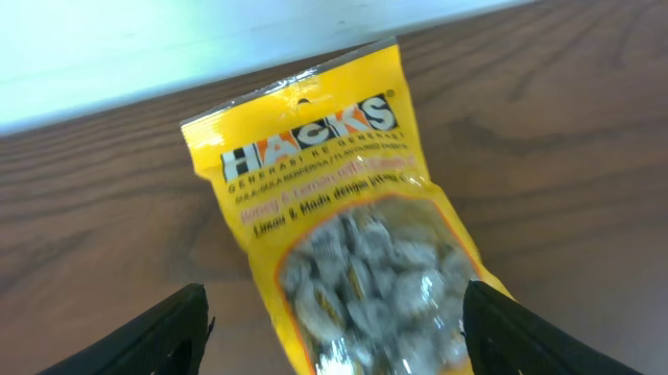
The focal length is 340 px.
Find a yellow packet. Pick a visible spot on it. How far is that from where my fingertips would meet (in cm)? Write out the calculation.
Where the fingertips would meet: at (330, 310), depth ≈ 9.5 cm
Yellow packet: at (351, 234), depth ≈ 14.2 cm
Ahead = object depth − fingertip depth = 14.2 − 9.5 = 4.7 cm
Right of the fingertips ≈ 0.9 cm
Down from the fingertips ≈ -1.4 cm
Distance = √(ahead² + right² + down²) = √(4.7² + 0.9² + (-1.4)²) = 5.0 cm
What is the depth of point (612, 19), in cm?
22.7
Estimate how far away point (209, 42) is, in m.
0.18
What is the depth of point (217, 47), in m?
0.19
